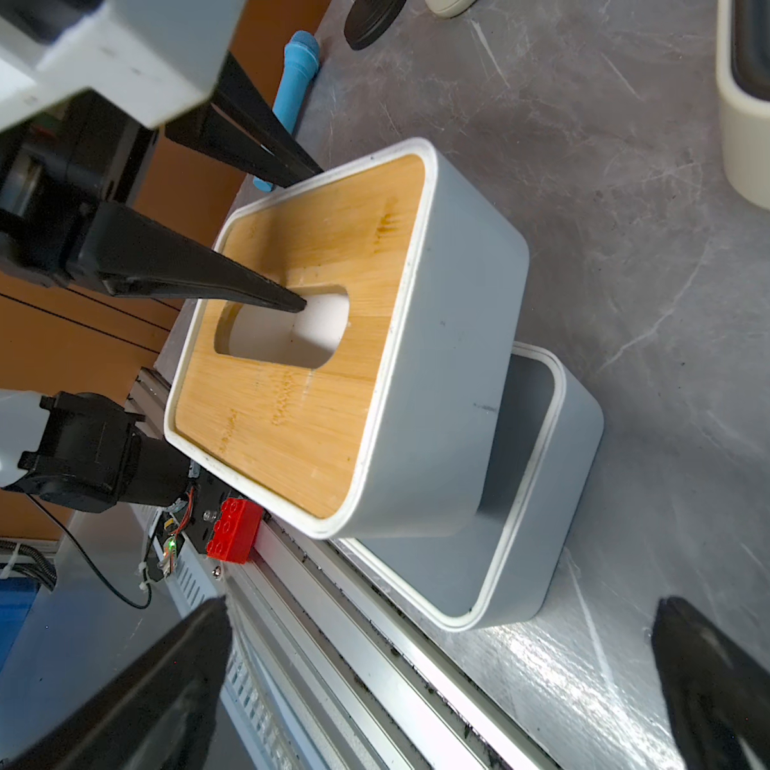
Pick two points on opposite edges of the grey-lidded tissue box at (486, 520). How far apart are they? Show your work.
True span ≈ 12.7 cm
Opposite edges: (414, 603), (595, 399)
Apparent span = √((595 − 414)² + (603 − 399)²) = 273 px
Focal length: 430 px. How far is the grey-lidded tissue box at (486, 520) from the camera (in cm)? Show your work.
Depth = focal length × true span ÷ apparent span = 430 × 12.7 ÷ 273 = 20.0 cm
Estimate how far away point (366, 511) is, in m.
0.127
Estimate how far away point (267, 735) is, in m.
0.303
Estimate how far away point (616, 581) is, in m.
0.209
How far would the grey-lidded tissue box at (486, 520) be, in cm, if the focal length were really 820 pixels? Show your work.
Depth = focal length × true span ÷ apparent span = 820 × 12.7 ÷ 273 = 38.1 cm
